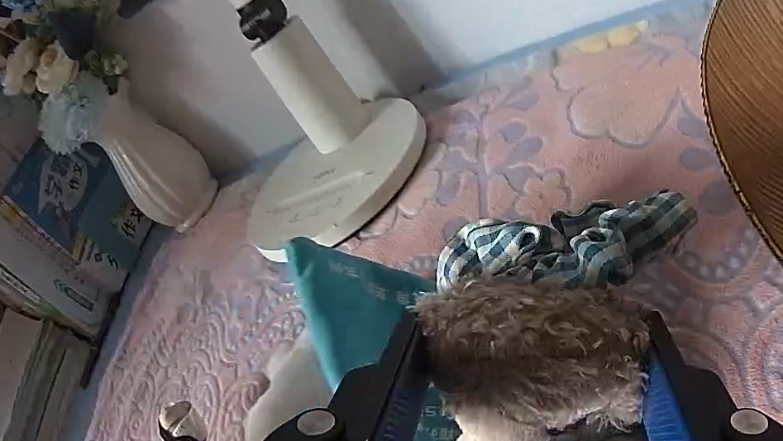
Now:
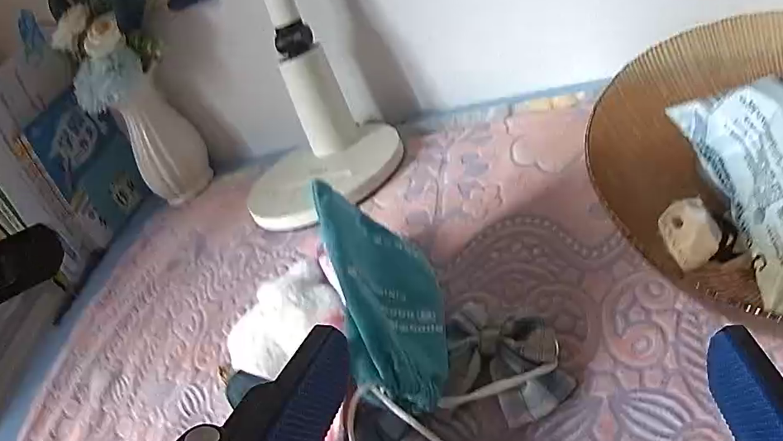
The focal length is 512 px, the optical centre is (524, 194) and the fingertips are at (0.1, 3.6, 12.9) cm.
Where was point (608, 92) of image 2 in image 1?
[713, 28]
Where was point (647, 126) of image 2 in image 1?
[774, 71]
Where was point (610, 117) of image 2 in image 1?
[723, 67]
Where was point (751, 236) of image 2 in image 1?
out of view
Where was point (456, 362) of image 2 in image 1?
out of view
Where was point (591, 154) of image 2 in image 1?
[714, 128]
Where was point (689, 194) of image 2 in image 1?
out of view
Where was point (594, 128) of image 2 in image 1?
[711, 88]
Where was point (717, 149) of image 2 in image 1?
out of view
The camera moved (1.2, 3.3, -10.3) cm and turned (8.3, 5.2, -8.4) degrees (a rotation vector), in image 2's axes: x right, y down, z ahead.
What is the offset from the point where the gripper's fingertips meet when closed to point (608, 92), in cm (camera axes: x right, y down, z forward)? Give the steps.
Same point in image 1: (713, 28)
Lens distortion: too large to triangulate
Depth by eye ≈ 28.9 cm
Right of the camera ≈ 4.8 cm
Down from the camera ≈ -5.9 cm
From the fingertips = (right, down, depth) − fingertips = (4.8, -5.9, 28.9) − (0.1, 3.6, 12.9) = (4.7, -9.5, 16.0) cm
Would the fingertips close on that exact spot? no
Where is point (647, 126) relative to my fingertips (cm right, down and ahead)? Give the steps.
Same point in image 1: (774, 71)
Lens distortion: too large to triangulate
Depth by eye ≈ 30.1 cm
Right of the camera ≈ 7.4 cm
Down from the camera ≈ -4.1 cm
From the fingertips = (right, down, depth) − fingertips = (7.4, -4.1, 30.1) − (0.1, 3.6, 12.9) = (7.3, -7.7, 17.2) cm
Would the fingertips close on that exact spot? no
